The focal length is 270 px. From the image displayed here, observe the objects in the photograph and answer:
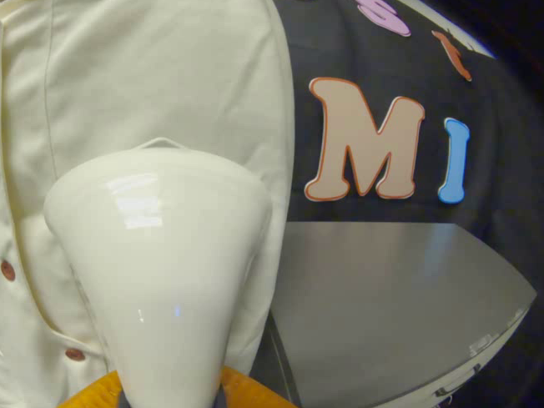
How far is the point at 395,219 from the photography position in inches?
25.07

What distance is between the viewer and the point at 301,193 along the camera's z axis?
0.519 metres

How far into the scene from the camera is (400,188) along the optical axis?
608mm

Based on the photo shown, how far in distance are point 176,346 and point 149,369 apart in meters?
0.016

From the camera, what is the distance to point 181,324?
0.084 meters

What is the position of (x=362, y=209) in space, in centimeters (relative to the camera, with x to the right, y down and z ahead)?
(20.8, 0.6, 58.6)

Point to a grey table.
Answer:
(388,309)

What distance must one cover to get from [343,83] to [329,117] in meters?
0.099

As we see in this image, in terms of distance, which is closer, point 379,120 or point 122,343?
point 122,343

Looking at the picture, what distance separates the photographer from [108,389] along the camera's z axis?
0.074 m

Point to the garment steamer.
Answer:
[163, 276]

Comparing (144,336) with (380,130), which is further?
(380,130)

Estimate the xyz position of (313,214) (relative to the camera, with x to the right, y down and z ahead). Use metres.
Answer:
(0.085, 0.020, 0.544)

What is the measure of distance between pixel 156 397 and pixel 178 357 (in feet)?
0.076

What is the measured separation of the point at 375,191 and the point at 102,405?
0.614m

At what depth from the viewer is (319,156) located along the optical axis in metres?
0.503

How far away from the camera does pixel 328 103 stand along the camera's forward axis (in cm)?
47.1

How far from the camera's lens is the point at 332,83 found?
1.527ft
